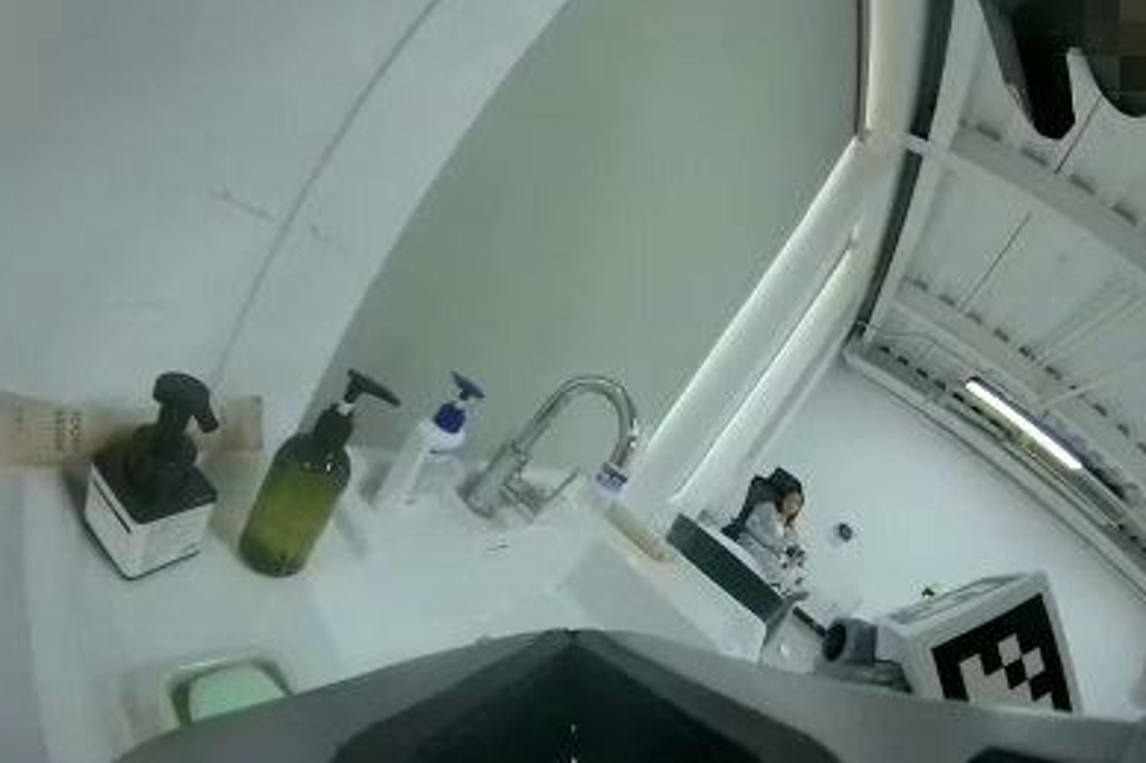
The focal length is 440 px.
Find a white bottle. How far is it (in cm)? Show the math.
Position in the image: (419, 463)
Endpoints: (397, 507), (471, 383)
Size in the image = sqrt((471 - 397)^2 + (507 - 383)^2) = 144 px
Physical size: about 15.5 cm
Distance = focal length * physical size / size in the image = 440 * 15.5 / 144 = 47.4 cm
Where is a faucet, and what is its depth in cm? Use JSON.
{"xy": [499, 481], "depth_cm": 58.8}
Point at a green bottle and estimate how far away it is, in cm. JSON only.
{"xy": [307, 475], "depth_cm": 29.0}
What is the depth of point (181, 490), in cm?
23.4
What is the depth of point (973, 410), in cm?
327.7
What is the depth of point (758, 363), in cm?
171.9
